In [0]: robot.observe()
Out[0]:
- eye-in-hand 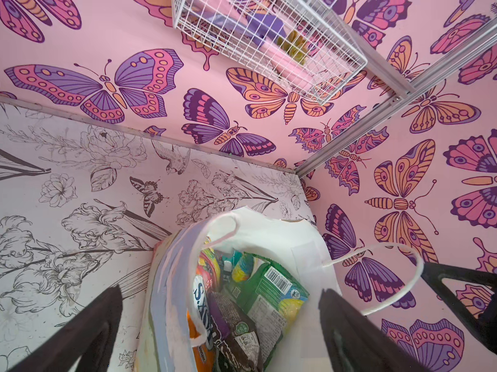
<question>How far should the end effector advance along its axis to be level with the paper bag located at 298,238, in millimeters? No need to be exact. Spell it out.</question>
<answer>One hundred sixty-eight millimetres.</answer>
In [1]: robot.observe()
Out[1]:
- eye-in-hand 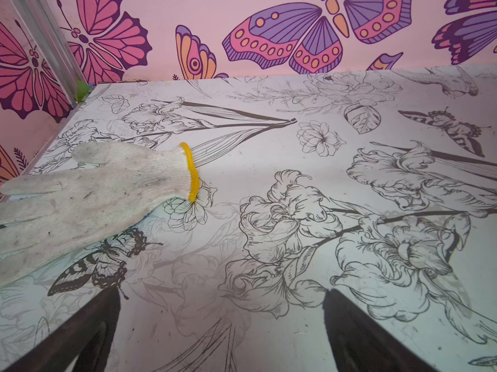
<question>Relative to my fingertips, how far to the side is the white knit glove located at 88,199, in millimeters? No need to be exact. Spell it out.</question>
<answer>One hundred thirty-two millimetres to the left.</answer>
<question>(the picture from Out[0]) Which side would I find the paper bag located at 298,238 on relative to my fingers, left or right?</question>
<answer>Right.</answer>
